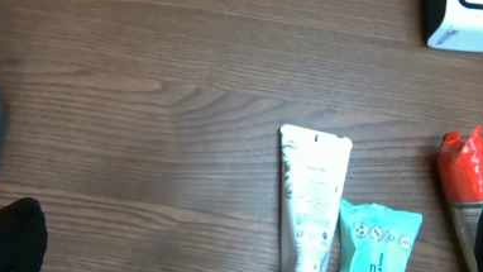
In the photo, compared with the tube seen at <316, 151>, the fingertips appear lower.
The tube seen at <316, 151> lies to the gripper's right.
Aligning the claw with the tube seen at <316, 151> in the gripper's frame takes 6.3 centimeters right and 18.0 centimeters down.
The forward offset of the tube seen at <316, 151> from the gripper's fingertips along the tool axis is 27.3 centimeters.
